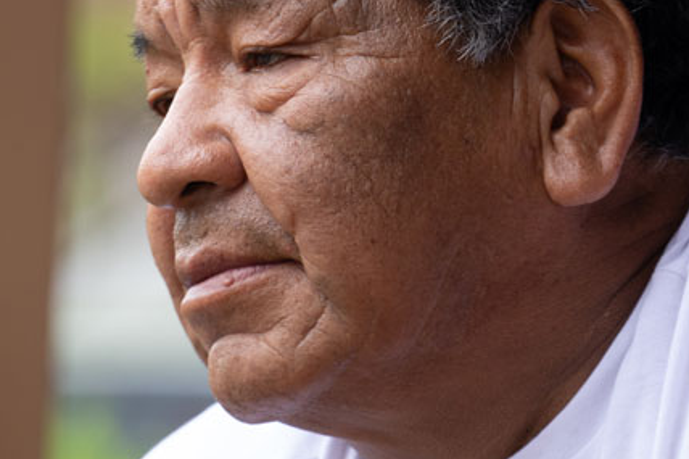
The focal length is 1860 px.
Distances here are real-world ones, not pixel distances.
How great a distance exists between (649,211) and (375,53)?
0.85ft

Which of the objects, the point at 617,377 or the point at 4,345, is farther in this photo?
the point at 4,345

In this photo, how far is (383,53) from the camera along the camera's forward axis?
1280 millimetres

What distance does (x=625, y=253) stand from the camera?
138 cm

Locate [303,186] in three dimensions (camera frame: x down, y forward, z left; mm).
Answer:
(-29, 1251, 27)

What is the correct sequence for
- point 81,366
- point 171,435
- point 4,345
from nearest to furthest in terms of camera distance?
point 171,435 → point 4,345 → point 81,366

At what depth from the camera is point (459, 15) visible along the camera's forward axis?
1.29 metres

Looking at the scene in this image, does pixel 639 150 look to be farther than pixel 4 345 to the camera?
No

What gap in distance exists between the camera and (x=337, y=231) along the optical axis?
4.10ft

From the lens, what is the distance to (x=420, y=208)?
4.18ft

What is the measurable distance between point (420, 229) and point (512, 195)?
8 cm

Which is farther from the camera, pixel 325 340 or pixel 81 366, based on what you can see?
pixel 81 366

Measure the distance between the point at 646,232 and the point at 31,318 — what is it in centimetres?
121

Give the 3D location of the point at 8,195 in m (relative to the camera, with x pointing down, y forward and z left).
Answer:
(-0.04, 2.39, 0.43)

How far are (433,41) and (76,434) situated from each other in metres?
6.17

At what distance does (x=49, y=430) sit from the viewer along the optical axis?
246cm

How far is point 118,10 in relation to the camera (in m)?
10.9

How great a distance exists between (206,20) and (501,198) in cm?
24

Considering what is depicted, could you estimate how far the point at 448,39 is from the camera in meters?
1.29

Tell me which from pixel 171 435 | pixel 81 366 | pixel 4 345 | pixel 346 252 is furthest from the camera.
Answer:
pixel 81 366

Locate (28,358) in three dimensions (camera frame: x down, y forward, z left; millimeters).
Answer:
(168, 2434, 412)

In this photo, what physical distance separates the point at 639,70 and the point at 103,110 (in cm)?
933

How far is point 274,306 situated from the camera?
1.26 meters
